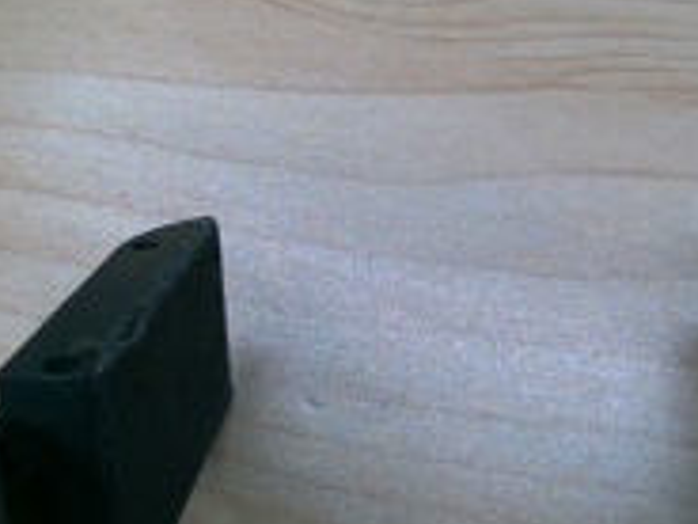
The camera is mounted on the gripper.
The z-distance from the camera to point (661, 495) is 9.7 centimeters.
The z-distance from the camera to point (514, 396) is 10.4 centimeters.
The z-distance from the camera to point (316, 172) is 12.2 centimeters.
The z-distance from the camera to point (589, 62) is 12.8 centimeters.
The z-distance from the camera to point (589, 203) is 11.6 centimeters.
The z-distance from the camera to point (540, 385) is 10.5 centimeters.
